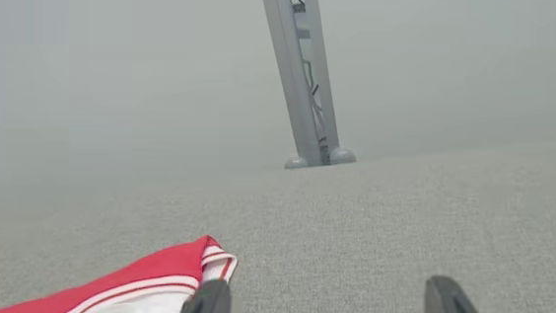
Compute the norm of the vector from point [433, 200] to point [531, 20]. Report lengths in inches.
roughly 15.8 in
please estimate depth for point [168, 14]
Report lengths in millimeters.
roughly 704 mm
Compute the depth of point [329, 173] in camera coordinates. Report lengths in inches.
roughly 18.1 in
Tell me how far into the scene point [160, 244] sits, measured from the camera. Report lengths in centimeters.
roughly 39.1 cm
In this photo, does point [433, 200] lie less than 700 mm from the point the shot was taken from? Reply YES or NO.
YES
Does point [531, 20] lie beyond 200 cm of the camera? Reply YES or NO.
NO
